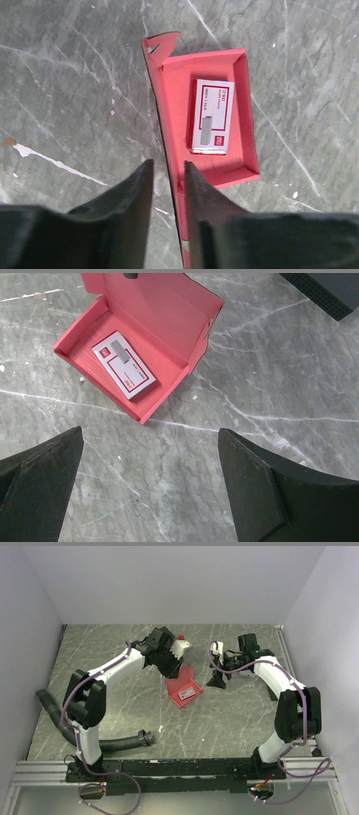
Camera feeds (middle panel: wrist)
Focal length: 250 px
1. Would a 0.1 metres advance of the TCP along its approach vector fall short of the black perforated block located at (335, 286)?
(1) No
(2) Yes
(2)
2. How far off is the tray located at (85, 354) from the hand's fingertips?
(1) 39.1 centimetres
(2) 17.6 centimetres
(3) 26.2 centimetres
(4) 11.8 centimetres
(2)
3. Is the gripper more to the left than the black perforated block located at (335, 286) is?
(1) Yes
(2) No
(1)
